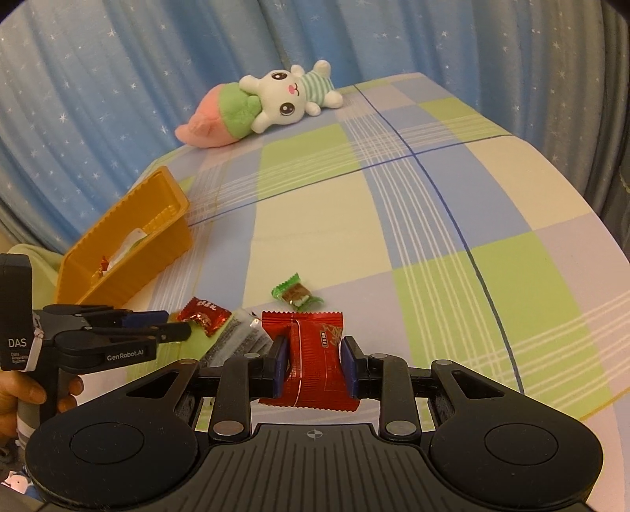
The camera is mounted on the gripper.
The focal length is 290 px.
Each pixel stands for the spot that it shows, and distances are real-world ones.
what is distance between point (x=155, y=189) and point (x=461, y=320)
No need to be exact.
approximately 50 cm
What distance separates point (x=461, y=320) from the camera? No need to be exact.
approximately 20 cm
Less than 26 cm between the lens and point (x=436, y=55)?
no
